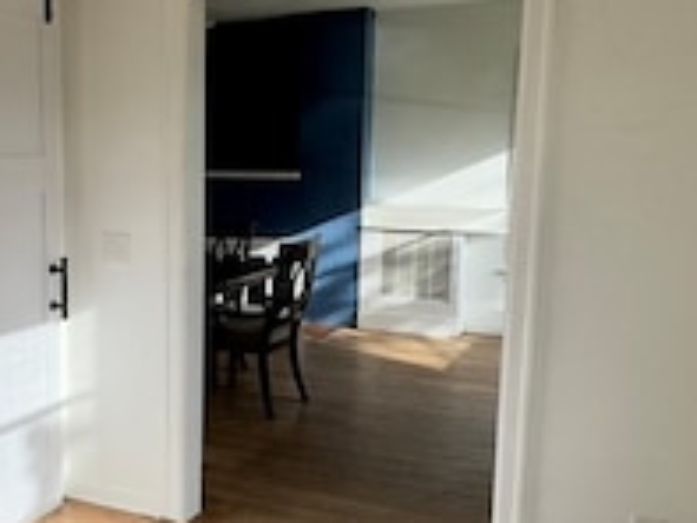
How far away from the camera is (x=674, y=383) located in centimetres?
292

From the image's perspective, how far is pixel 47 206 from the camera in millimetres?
3315

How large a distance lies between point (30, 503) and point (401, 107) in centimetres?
499

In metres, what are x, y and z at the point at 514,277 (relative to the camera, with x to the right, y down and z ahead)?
(0.47, 0.06, 3.02)

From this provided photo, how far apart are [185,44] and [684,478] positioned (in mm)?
2138

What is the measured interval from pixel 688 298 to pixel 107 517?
86.8 inches

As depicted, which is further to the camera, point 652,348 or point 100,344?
point 100,344

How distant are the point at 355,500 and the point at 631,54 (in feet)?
6.75

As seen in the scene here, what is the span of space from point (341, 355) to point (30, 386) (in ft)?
11.3

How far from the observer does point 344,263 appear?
7.44 metres

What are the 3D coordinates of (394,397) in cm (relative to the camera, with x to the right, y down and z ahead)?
(21, 82, 554)

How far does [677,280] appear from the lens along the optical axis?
288 centimetres

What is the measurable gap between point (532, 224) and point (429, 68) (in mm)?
4719

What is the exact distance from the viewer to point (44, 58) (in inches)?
127

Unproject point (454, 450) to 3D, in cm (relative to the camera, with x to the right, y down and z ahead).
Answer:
(46, 94, 464)

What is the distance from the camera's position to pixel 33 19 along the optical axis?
10.4 feet

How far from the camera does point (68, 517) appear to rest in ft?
11.4

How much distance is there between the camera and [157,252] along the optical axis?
11.1 feet

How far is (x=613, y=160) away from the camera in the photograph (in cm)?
289
